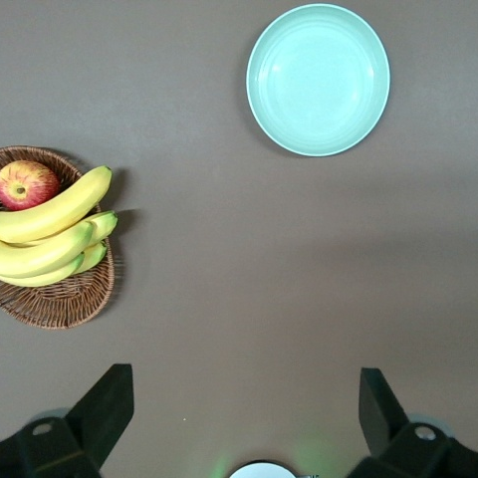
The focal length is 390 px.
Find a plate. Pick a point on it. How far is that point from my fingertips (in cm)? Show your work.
Where the fingertips would meet: pixel (246, 389), depth ≈ 16.4 cm
Plate: pixel (318, 75), depth ≈ 54.8 cm
Ahead = object depth - fingertip depth = 54.8 - 16.4 = 38.4 cm
Right of the fingertips ≈ 7.7 cm
Down from the fingertips ≈ -30.2 cm
Straight-line distance = √(ahead² + right² + down²) = √(38.4² + 7.7² + (-30.2)²) = 49.5 cm
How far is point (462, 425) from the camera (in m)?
0.701
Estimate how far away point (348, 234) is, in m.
0.610
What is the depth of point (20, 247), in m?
0.511
